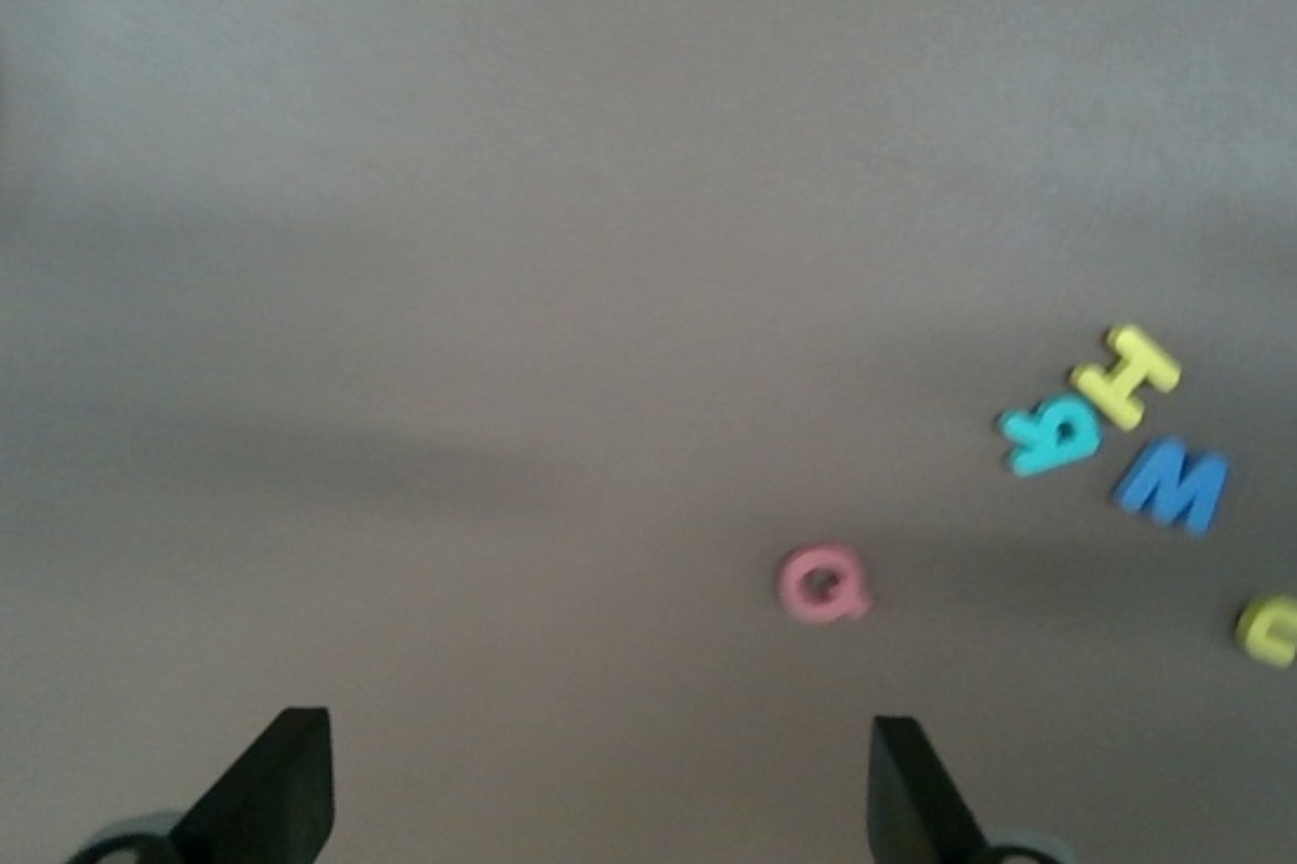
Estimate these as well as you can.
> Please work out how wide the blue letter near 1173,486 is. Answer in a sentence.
The span of the blue letter near 1173,486 from edge to edge is 3.9 cm.
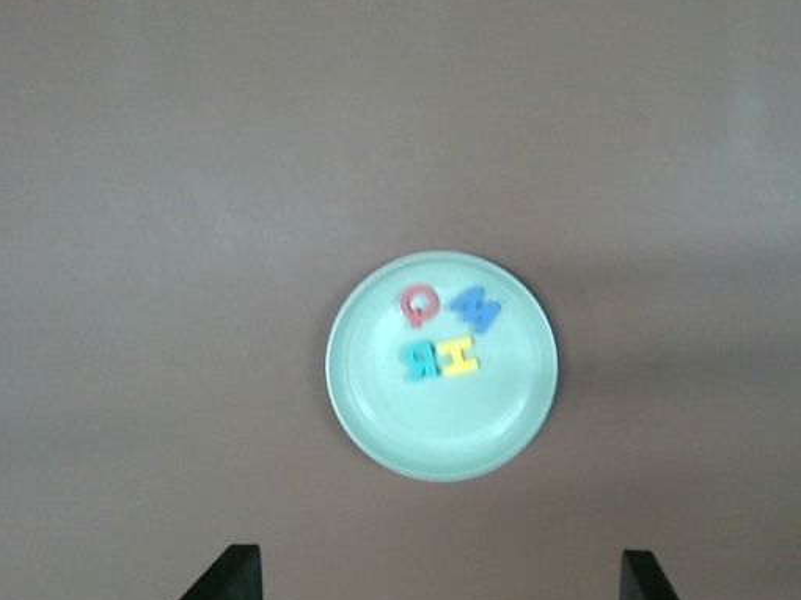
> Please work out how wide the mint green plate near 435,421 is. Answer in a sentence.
The span of the mint green plate near 435,421 from edge to edge is 19.9 cm.
